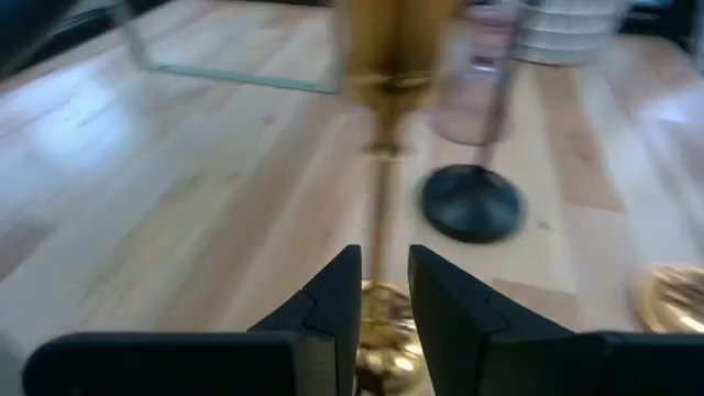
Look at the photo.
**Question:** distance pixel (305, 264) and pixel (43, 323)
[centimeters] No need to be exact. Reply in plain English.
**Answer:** The direct distance between pixel (305, 264) and pixel (43, 323) works out to 14 cm.

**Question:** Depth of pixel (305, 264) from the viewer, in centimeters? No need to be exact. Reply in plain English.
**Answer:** The distance between the lens and pixel (305, 264) is 21 cm.

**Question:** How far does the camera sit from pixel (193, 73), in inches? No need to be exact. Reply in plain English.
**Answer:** Measured from the camera, pixel (193, 73) is 15 in away.

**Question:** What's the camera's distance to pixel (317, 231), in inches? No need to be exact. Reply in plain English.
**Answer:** The estimated depth of pixel (317, 231) from the camera is 9 in.

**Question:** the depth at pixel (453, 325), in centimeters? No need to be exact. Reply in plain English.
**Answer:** From the lens, pixel (453, 325) is about 7 cm away.

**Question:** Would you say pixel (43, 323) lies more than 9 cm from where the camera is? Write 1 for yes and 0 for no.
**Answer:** 1

